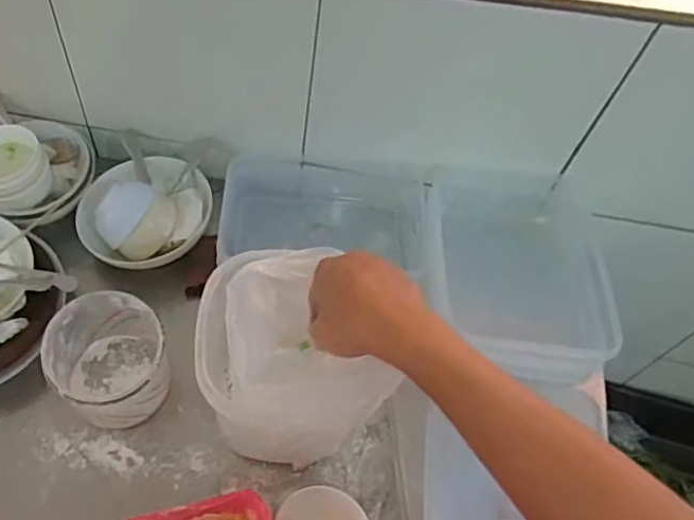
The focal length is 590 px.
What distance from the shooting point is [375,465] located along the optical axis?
2.092ft

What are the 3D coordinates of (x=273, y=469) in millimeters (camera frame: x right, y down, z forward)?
(-80, 224, 616)

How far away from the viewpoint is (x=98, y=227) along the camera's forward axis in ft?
2.239

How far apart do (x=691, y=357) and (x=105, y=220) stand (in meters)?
1.105

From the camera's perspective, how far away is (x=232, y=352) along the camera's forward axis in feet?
1.597

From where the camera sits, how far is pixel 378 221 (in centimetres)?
79.8

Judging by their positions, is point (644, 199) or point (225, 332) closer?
point (225, 332)

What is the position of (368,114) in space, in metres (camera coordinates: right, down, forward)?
(0.020, -0.187, 0.799)

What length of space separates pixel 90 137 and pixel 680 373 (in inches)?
45.76

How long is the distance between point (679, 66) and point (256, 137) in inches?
21.11

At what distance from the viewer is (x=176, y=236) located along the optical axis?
2.251 ft

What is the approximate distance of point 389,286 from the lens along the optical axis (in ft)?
1.517

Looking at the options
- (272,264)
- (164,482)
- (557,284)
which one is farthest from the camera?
(557,284)

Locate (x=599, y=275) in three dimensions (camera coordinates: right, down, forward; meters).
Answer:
(0.251, 0.019, 0.678)

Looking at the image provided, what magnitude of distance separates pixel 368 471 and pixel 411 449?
5.2 centimetres

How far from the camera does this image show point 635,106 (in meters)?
0.928

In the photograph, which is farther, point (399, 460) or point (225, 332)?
point (399, 460)

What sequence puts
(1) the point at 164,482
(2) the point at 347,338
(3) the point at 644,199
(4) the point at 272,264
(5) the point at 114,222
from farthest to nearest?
(3) the point at 644,199 > (5) the point at 114,222 > (1) the point at 164,482 > (4) the point at 272,264 > (2) the point at 347,338

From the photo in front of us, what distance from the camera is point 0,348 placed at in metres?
0.596

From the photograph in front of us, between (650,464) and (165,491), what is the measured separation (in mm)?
902

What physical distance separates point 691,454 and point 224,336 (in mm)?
992

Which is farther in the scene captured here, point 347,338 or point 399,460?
point 399,460

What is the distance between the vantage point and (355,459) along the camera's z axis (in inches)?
25.15
